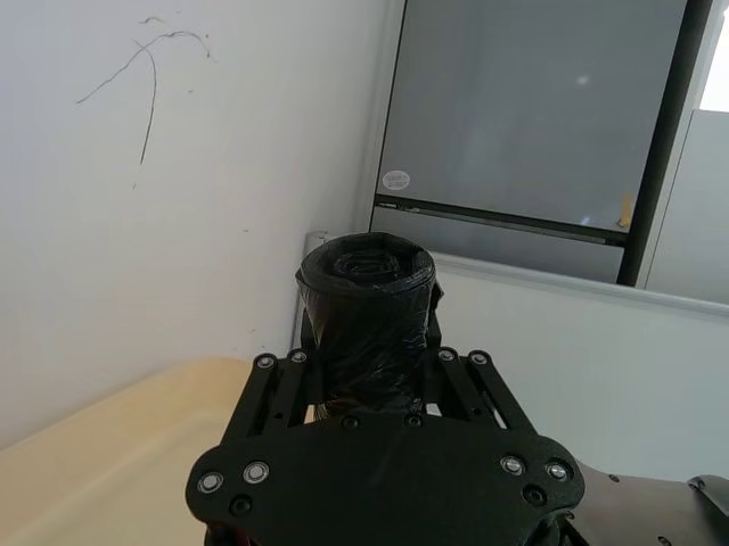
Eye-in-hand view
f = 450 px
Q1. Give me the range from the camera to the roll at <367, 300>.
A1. The roll at <367, 300> sits about 147 mm away.

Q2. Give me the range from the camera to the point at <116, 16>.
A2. The point at <116, 16> sits about 386 mm away.

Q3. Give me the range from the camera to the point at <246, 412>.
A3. The point at <246, 412> sits about 144 mm away.

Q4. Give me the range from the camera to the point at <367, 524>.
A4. The point at <367, 524> sits about 101 mm away.

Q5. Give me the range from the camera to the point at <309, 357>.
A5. The point at <309, 357> sits about 163 mm away.

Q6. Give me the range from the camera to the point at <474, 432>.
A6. The point at <474, 432> sits about 124 mm away.

